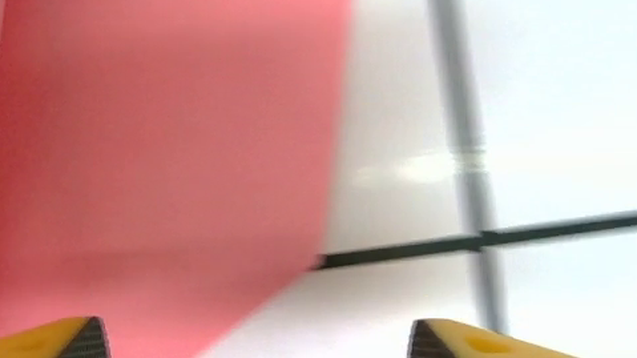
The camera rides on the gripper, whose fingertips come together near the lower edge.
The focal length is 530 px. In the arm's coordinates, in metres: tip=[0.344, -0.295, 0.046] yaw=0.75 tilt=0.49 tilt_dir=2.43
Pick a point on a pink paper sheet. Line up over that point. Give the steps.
Pink paper sheet: at (160, 155)
Where the gripper would land: (266, 287)
Error right in the picture ≈ -0.028 m
Error up in the picture ≈ 0.034 m
Picture right, in the arm's axes = (cos(yaw), sin(yaw)) = (cos(0.75), sin(0.75)) = (0.732, 0.682)
Picture up, in the arm's axes = (-sin(yaw), cos(yaw)) = (-0.682, 0.732)
Move = error right × picture right + error up × picture up = -0.028 × (0.732, 0.682) + 0.034 × (-0.682, 0.732) = (-0.044, 0.006) m
Target = tip + move = (0.344, -0.295) + (-0.044, 0.006) = (0.300, -0.289) m
Distance to move = √((-0.044)² + 0.006²) = 0.044 m
Lined up before moving (within 0.02 m)? 0.044 ≥ 0.02, so no
